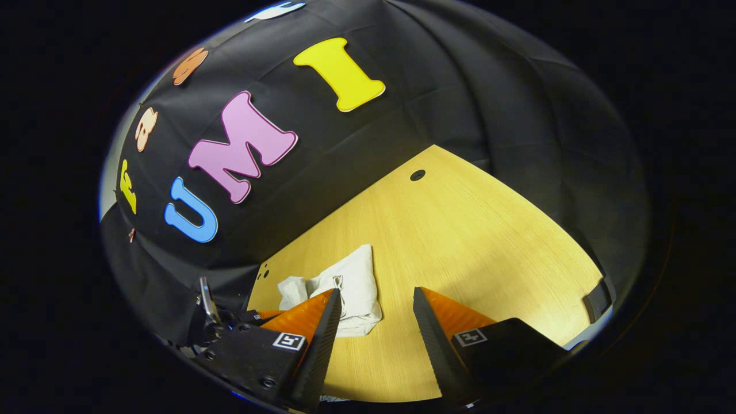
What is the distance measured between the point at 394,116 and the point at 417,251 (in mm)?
564

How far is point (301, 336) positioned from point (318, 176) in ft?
2.26

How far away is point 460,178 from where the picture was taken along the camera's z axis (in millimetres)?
457

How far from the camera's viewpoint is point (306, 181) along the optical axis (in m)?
0.69

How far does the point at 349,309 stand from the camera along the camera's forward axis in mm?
317

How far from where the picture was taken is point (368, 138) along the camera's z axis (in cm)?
64.9

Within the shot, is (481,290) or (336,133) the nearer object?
(481,290)

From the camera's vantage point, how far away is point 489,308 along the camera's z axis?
0.640 feet

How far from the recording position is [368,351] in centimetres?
25.2

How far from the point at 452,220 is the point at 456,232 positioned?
1.60 inches

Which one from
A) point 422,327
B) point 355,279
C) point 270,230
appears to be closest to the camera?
point 422,327

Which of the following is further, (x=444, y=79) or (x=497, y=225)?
(x=444, y=79)

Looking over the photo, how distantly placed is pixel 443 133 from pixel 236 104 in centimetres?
82.8

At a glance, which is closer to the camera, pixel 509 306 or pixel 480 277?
pixel 509 306

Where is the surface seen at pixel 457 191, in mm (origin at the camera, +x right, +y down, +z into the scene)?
(228, -59, 432)

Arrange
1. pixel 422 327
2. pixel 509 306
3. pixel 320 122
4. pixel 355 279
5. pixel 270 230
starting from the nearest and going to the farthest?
pixel 422 327
pixel 509 306
pixel 355 279
pixel 320 122
pixel 270 230

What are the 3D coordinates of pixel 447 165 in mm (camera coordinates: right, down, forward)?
(253, -167, 539)

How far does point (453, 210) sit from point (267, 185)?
66.2 cm

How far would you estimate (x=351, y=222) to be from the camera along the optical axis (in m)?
0.67

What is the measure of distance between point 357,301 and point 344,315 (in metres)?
0.05

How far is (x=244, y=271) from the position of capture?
0.89 metres

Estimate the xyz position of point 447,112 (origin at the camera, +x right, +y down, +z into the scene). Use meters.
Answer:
(0.307, -0.442, 0.584)

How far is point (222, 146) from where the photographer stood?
48.4cm
